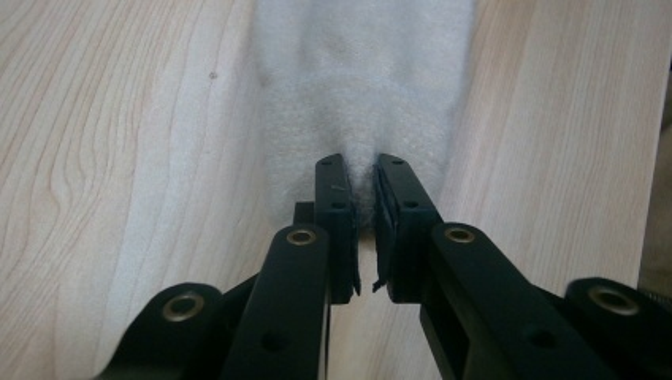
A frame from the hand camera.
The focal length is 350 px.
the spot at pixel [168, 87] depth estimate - 17 cm
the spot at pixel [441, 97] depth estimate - 11 cm
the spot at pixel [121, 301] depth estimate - 15 cm
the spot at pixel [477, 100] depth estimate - 18 cm
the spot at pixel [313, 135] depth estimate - 10 cm
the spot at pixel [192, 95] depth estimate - 17 cm
